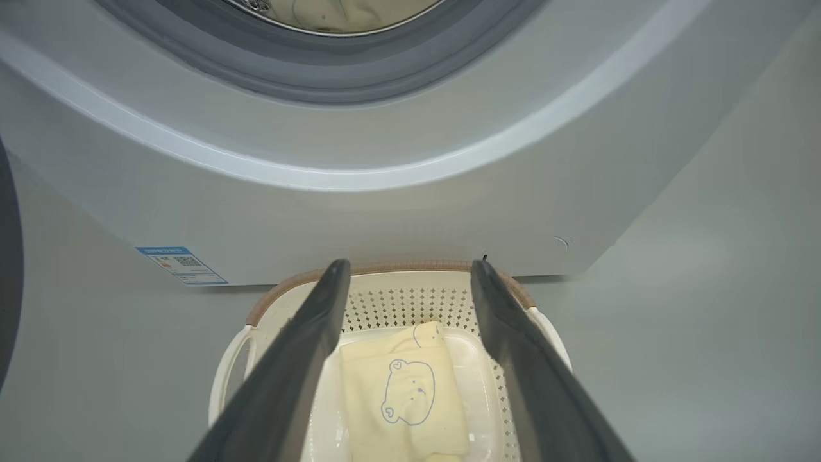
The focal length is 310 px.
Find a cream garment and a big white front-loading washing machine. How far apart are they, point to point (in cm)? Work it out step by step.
Cream garment: pixel (403, 402), depth ≈ 33.8 cm
Big white front-loading washing machine: pixel (269, 146), depth ≈ 26.2 cm
Offset in the image plane ≈ 28.3 cm
Depth offset = 33.8 - 26.2 = 7.6 cm
Straight-line distance = sqrt(offset in the image plane^2 + depth offset^2) = sqrt(28.3^2 + 7.6^2) = 29.3 cm
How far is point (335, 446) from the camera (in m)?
0.344
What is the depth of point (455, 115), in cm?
24.5
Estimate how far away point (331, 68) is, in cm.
21.8
